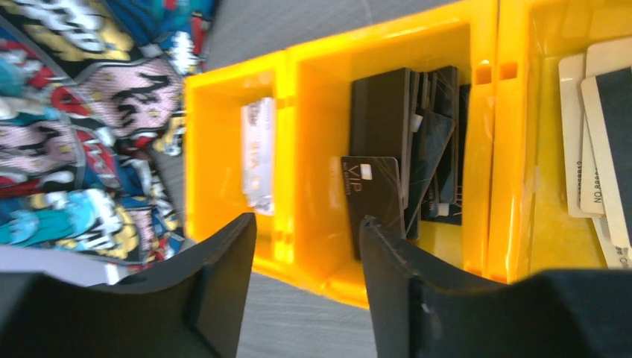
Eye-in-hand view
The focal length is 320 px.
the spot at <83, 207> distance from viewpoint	19.2 inches
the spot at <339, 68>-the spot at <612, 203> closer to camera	the spot at <612, 203>
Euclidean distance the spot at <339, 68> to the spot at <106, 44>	11.3 inches
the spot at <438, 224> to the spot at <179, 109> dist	13.4 inches
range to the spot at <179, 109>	16.1 inches
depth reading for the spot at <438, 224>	8.6 inches
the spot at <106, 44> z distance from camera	13.6 inches
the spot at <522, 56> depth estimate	5.0 inches
